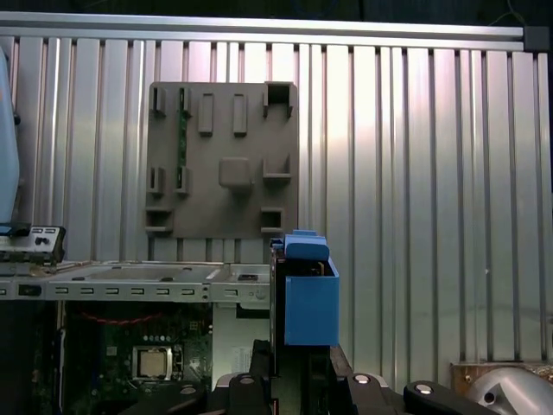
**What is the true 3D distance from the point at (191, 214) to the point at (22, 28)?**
~357 millimetres

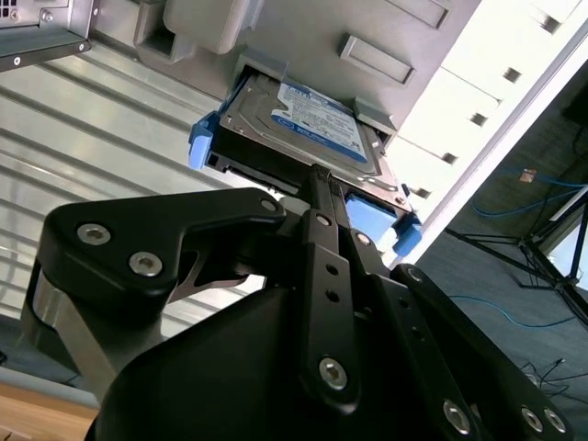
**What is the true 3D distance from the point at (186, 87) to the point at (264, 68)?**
~86 millimetres

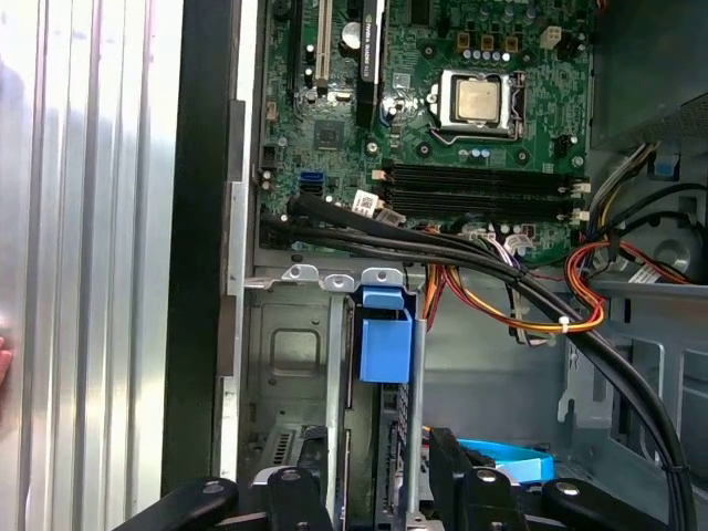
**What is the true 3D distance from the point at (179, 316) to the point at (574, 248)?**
~265 millimetres

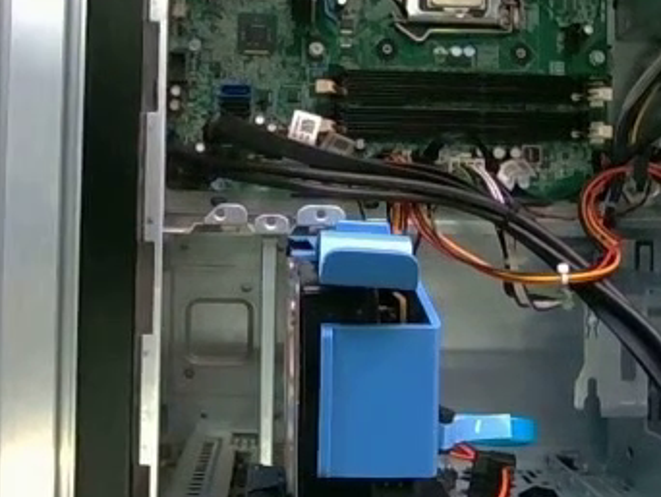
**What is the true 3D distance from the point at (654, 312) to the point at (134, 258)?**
~253 millimetres

